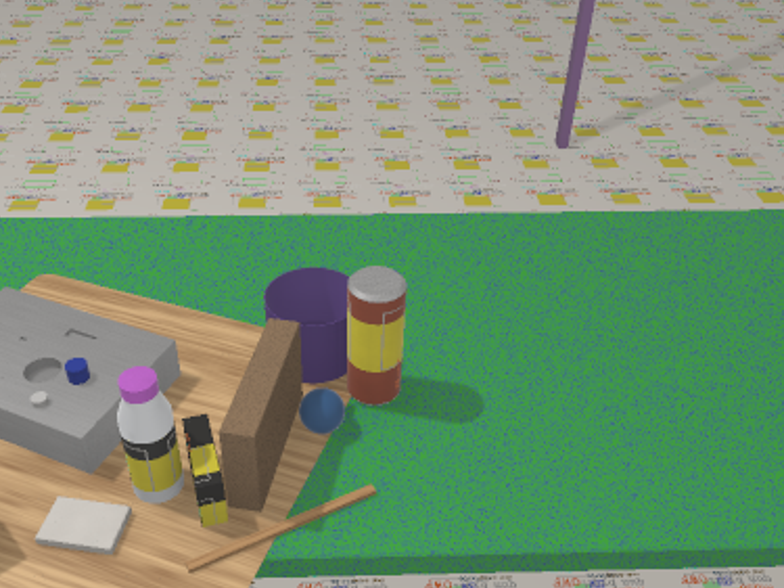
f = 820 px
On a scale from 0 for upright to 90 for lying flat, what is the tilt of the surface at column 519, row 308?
90°

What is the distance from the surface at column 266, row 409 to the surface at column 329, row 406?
9.1cm

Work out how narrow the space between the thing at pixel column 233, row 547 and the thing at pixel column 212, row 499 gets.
2.4cm

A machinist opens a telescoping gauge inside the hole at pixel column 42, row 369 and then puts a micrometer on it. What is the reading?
3.5cm

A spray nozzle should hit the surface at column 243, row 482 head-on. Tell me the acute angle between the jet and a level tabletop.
0°

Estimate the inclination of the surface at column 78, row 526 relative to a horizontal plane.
0°

